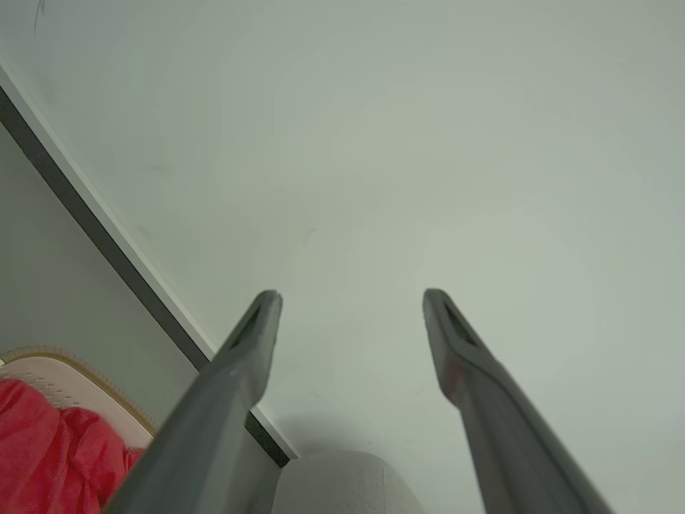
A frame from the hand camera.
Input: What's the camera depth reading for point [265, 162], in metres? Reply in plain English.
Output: Its depth is about 0.539 m.
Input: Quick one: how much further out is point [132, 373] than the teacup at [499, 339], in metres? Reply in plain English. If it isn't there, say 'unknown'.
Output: unknown
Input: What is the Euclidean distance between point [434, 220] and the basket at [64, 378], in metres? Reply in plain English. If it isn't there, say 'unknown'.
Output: About 0.540 m.
